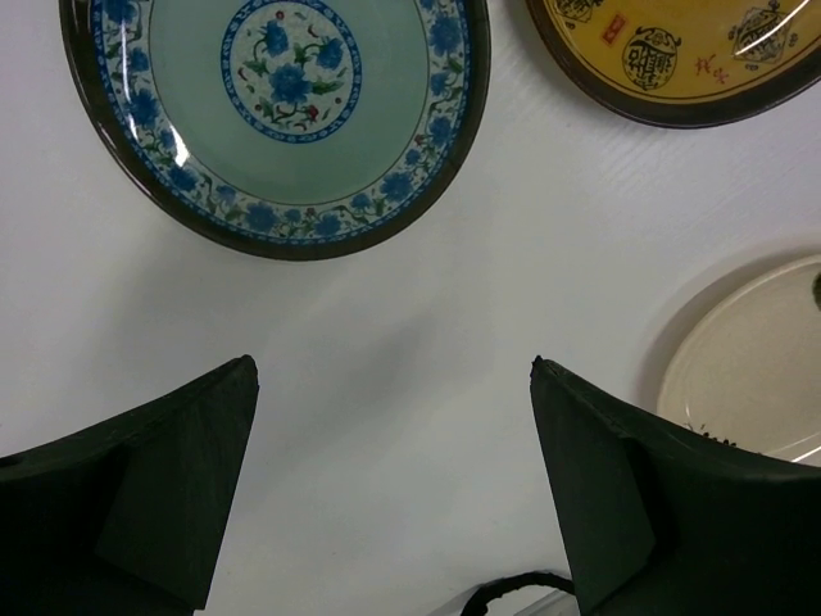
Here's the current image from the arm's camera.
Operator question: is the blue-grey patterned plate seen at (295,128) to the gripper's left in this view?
Yes

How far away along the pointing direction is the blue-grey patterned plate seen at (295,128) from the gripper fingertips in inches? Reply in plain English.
It's 4.1 inches.

